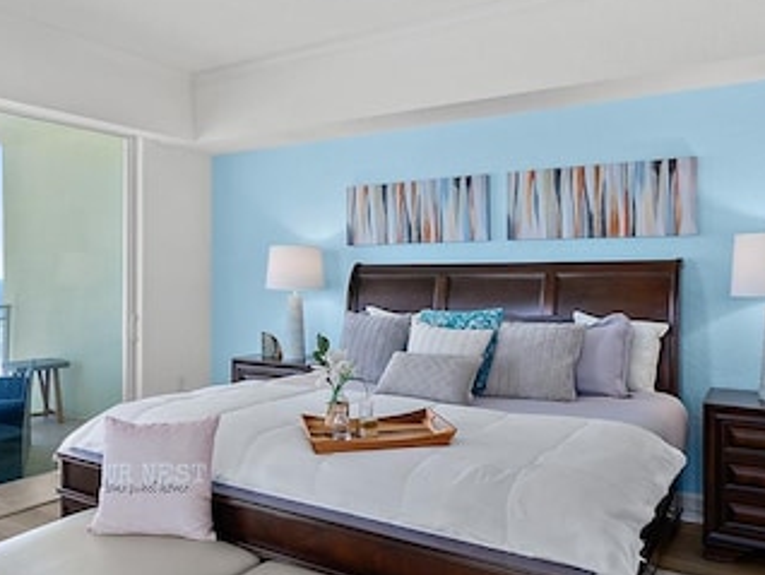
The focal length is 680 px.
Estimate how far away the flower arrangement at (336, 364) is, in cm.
258.4
